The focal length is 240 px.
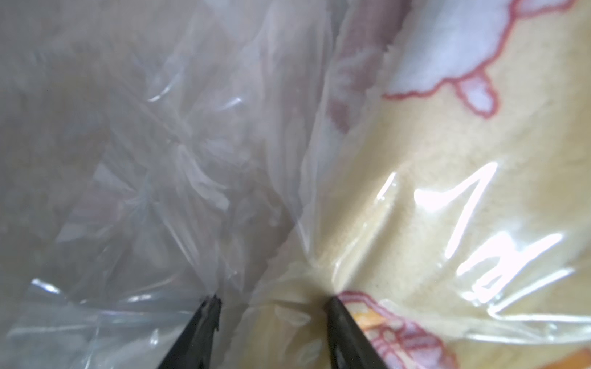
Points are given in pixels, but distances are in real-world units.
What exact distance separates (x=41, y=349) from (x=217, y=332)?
0.212 ft

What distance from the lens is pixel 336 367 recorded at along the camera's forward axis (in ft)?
0.285

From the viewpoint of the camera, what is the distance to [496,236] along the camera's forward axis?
0.079 m

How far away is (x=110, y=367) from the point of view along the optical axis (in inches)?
3.71

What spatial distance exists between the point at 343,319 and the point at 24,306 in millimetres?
115

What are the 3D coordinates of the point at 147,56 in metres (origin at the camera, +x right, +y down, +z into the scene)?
(-0.054, -0.044, 0.083)

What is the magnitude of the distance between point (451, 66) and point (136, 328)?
0.135 metres

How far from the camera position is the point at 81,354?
0.091 m

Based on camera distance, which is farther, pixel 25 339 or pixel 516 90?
pixel 25 339

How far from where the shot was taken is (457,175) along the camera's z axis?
0.073m

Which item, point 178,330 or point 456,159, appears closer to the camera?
point 456,159

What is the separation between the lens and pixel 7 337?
0.273 feet

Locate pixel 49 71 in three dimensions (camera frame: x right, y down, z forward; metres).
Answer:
(-0.085, -0.037, 0.076)

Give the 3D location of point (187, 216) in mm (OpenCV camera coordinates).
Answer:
(-44, 12, 95)

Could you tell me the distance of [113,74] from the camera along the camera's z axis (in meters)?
0.081

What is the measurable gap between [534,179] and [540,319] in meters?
0.048

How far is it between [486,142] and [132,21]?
0.118 metres

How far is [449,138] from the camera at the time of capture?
6.8cm

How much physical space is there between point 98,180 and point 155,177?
2.0 centimetres

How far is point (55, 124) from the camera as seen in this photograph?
7.8 centimetres
